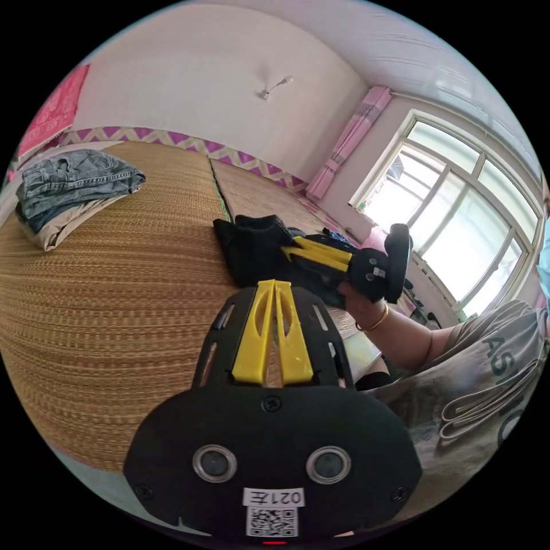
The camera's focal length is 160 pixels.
Taking depth into account, what's the distance between the spot at pixel (x=133, y=272) and the spot at pixel (x=161, y=292)?
Answer:
0.10 metres.
From the spot at pixel (x=418, y=278), how far is the spot at pixel (x=330, y=142)?
Answer:
3.14 metres.
How far is the spot at pixel (x=133, y=272) from where the picture was taken?
Answer:
0.32 metres.
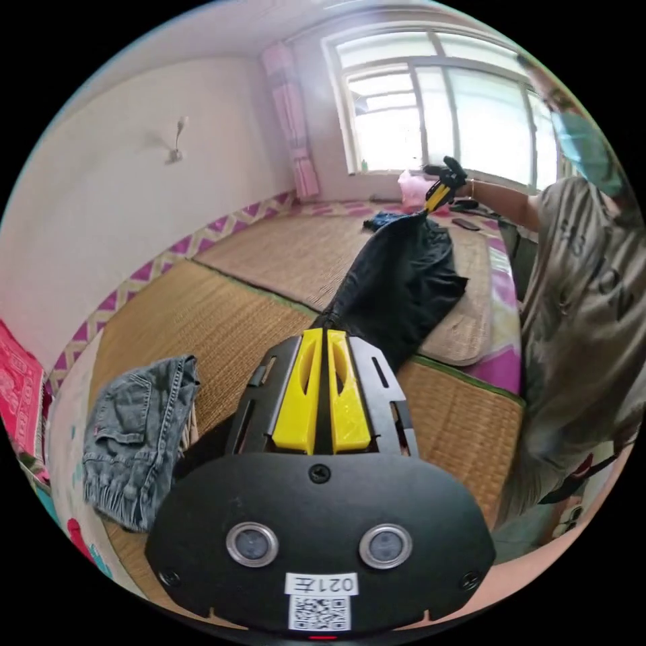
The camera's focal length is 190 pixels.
Taking depth into account, what's the distance between the spot at pixel (x=177, y=404) and the spot at pixel (x=346, y=216)?
Answer:
2.14 metres.
From the spot at pixel (x=335, y=233), how far is the spot at pixel (x=164, y=357)?
Answer:
1.47 metres.
How far is the spot at pixel (x=387, y=206) from where the picture was taken?
Answer:
2.05 metres.
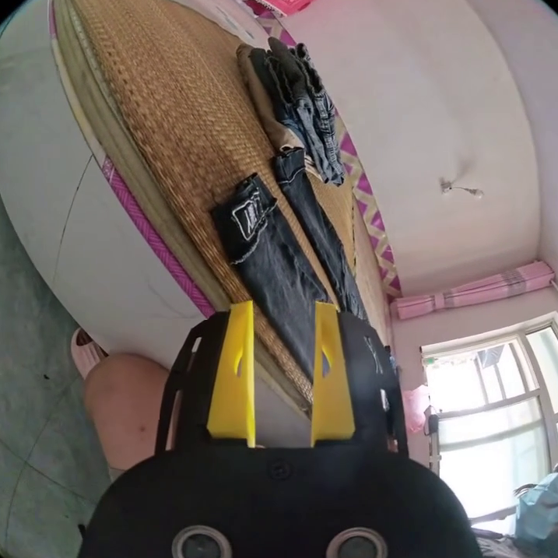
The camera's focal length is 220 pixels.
Taking depth into account, what's the distance between the spot at pixel (x=453, y=423) and the spot at pixel (x=442, y=363)?
Answer:
0.99 metres.
From the spot at pixel (x=328, y=122), how far is the spot at pixel (x=412, y=260)?
Answer:
3.47 metres.
How far is the spot at pixel (x=412, y=260) from where the picture was taken?
Answer:
3.38 metres.
